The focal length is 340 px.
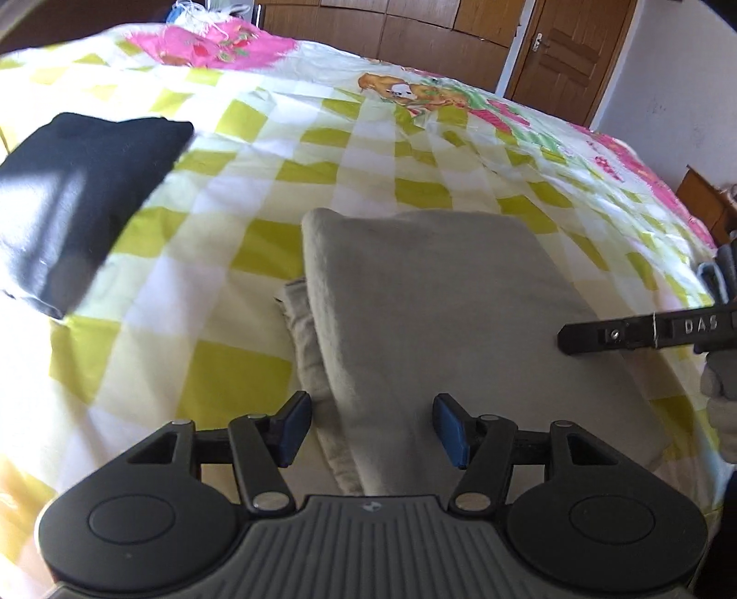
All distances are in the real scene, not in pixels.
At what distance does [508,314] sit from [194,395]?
0.610 feet

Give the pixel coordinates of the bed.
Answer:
(350, 152)

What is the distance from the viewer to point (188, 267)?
0.211 meters

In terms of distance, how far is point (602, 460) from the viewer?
68 millimetres

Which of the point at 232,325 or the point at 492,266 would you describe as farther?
the point at 492,266

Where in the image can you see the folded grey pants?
(442,314)

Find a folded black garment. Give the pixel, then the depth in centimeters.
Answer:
(88, 203), 18.6 centimeters

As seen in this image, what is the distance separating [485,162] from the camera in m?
0.429

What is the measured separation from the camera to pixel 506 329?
0.192 m

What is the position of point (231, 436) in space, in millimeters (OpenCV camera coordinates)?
(-38, 32, 86)

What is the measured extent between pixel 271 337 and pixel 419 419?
0.097 metres

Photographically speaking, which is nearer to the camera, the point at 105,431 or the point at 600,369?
the point at 105,431

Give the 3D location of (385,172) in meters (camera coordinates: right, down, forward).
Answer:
(0.016, -0.153, 0.334)

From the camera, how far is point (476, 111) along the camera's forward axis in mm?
645

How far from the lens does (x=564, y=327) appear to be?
190 mm

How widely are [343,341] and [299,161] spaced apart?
0.243m

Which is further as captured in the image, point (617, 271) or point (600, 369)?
point (617, 271)

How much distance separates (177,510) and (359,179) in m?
0.312

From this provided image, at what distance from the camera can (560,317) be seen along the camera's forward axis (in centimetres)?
20.6

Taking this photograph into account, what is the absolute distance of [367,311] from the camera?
172 mm
